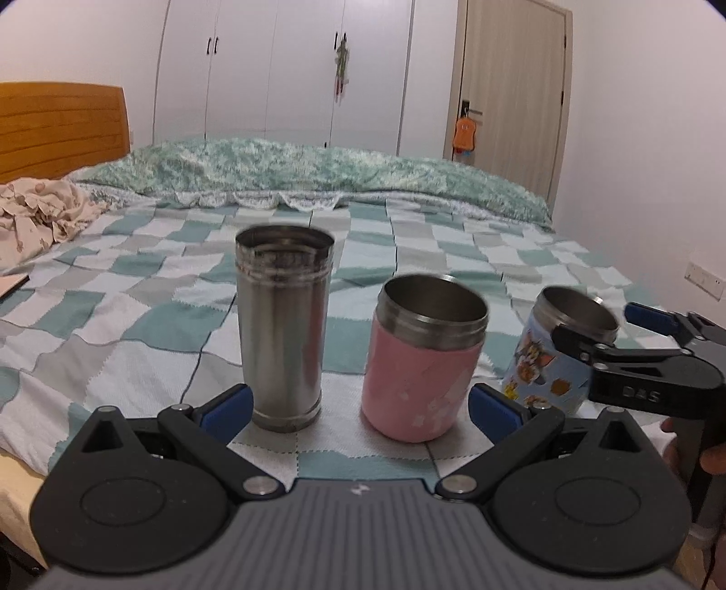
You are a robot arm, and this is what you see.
1. Looking at this photo, is the spot at pixel (170, 442) or the spot at pixel (345, 438) farther from where the picture was taken?
the spot at pixel (345, 438)
2. Find a rumpled green quilt and give the pixel.
(318, 170)
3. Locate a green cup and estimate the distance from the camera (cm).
not visible
4. Is there a tall plain steel cup in view? (yes/no)
yes
5. Can you see the pink steel cup? (yes/no)
yes
6. Point to any bed cover, then give the depth in cm.
(454, 254), 69.0 centimetres
